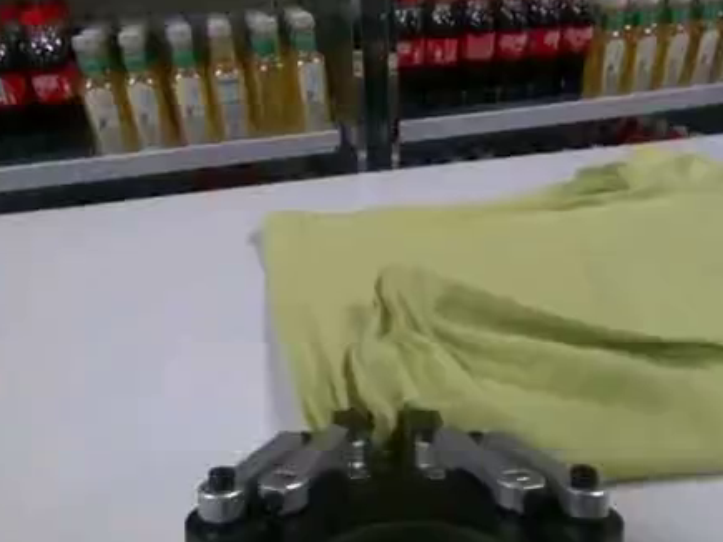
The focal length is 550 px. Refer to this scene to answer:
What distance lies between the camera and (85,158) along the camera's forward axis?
3.040 feet

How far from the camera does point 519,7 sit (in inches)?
41.90

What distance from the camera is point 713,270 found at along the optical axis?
0.354 m

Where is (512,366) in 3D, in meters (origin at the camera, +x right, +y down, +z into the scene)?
(0.075, 0.047, 0.272)

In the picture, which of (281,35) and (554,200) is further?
(281,35)

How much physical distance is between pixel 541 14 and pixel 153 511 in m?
1.136

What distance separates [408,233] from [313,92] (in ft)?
2.226

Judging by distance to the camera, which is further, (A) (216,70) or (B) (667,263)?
(A) (216,70)

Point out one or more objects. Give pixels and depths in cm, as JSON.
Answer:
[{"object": "cloth", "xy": [600, 306], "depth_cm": 31.7}]

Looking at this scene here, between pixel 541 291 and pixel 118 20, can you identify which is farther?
pixel 118 20

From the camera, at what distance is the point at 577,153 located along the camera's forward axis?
58.1 centimetres

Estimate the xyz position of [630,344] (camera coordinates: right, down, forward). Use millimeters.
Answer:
(137, 38, 280)

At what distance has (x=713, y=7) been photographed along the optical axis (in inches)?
45.26

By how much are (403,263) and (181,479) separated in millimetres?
210

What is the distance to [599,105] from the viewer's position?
1.138 m

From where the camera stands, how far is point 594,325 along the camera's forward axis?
0.288 m

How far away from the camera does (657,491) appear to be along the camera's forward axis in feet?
0.654

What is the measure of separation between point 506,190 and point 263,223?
8.55 inches
